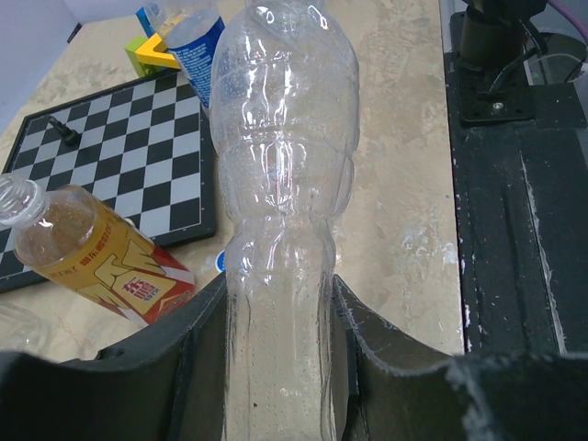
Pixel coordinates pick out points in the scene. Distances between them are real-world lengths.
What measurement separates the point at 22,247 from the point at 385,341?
245 mm

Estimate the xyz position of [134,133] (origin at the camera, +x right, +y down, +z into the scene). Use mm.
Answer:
(-221, -120, 475)

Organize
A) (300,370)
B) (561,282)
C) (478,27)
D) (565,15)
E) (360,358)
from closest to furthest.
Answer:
(360,358) < (300,370) < (561,282) < (478,27) < (565,15)

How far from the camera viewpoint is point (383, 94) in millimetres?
438

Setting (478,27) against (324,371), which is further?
(478,27)

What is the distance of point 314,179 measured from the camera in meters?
0.112

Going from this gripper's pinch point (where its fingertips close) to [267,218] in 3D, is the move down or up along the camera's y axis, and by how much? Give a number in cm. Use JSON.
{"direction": "up", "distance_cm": 2.6}

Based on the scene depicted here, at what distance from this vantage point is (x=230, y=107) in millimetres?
116

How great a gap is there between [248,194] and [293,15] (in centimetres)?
6.8

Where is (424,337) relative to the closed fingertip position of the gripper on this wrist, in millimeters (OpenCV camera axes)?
(108, 67, 138)

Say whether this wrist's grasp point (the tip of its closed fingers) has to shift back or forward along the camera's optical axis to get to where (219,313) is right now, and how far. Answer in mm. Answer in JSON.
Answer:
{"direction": "back", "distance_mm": 31}

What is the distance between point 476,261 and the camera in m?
0.304

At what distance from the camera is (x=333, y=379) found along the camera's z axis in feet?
0.360

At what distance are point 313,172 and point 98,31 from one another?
0.826 m

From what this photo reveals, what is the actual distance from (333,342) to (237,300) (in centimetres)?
3.3

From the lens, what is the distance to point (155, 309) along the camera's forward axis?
316mm

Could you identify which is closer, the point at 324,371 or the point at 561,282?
the point at 324,371

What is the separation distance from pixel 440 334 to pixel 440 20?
43.1 centimetres

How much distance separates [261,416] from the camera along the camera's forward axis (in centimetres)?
9.9

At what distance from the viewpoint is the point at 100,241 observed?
0.243 metres

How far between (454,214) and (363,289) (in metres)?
0.113

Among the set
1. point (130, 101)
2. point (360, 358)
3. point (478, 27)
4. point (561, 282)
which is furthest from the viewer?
point (130, 101)

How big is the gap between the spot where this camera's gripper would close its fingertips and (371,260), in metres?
0.196

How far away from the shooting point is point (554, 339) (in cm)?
25.9

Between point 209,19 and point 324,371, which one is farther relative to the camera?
point 209,19

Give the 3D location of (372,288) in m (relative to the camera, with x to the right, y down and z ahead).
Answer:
(0.064, 0.058, 0.316)

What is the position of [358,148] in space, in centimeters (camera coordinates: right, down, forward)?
(6.6, -8.4, 40.3)
